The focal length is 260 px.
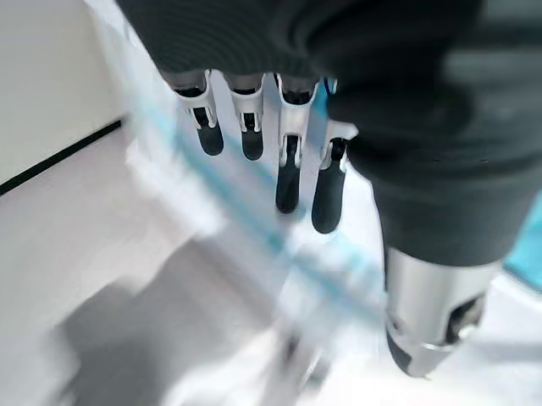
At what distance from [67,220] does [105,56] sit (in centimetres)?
39.1

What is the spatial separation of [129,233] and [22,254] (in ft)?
0.714

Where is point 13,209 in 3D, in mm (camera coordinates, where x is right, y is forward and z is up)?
(-586, 607, 33)

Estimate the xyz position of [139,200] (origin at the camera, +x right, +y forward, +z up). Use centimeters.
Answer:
(-33.6, 69.0, 6.1)

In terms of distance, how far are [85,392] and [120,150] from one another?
0.577m

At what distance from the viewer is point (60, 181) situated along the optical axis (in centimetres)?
65.2

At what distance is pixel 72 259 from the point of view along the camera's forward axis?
2.002 feet

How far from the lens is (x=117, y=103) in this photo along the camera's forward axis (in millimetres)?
732

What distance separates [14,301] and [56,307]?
0.080 m

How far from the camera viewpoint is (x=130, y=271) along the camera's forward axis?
25.01 inches

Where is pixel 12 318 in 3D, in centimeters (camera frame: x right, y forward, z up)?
(-52.7, 54.3, -19.7)

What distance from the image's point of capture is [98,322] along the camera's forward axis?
1.916ft

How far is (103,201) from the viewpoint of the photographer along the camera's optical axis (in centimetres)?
66.6

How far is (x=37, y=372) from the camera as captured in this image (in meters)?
0.526

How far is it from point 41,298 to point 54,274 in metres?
0.053

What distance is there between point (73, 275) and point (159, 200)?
0.845 feet

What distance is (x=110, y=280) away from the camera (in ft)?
2.027

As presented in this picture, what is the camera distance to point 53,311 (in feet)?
1.862
